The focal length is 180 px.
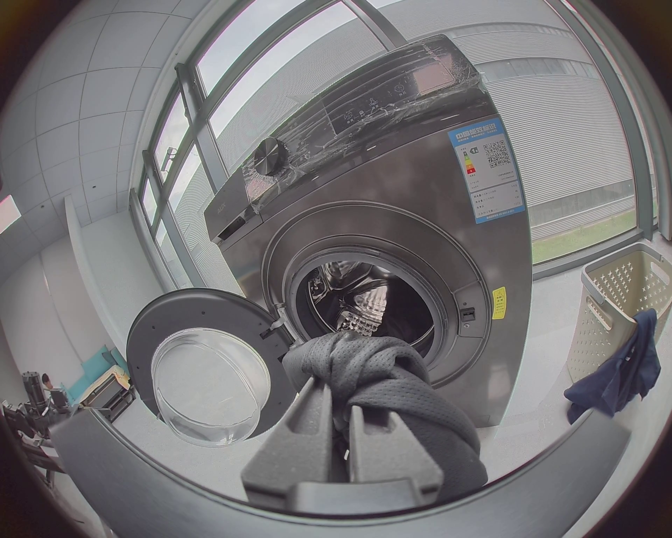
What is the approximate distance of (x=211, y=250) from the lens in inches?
70.18

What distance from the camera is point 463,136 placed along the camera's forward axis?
145mm

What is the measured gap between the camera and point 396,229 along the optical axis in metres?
0.234

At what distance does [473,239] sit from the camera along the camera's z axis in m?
0.190

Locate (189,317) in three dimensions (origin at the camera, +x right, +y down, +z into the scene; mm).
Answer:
(-318, 106, 318)

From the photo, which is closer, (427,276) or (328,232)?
(427,276)

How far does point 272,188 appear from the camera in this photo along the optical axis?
267 mm

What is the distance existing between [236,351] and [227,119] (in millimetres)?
1703

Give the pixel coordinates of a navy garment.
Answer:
(620, 376)

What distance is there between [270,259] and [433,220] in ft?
0.975

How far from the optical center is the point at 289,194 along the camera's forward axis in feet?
0.868

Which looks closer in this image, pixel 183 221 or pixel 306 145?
pixel 306 145

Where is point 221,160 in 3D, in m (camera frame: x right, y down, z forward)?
(-0.973, -0.911, 1.235)

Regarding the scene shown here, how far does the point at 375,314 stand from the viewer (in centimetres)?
64.8

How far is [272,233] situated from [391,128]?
0.826 feet

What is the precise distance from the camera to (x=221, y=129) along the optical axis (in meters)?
1.131

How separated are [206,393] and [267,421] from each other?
0.197 metres
